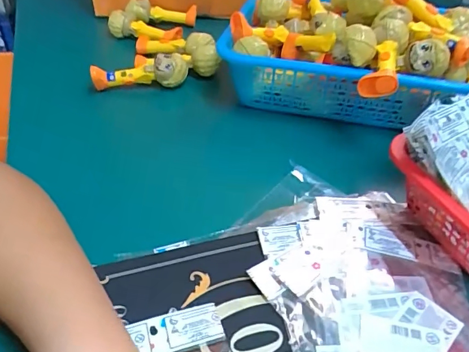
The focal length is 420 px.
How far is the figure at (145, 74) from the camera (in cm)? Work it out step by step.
Edge pixels: (89, 72), (189, 68)
True size ≈ 13.7 cm
Size in pixels = √((189 − 89)² + (72 − 68)²) = 100 px
Distance from the camera = focal length × true size / size in pixels = 420 × 13.7 / 100 = 57.5 cm
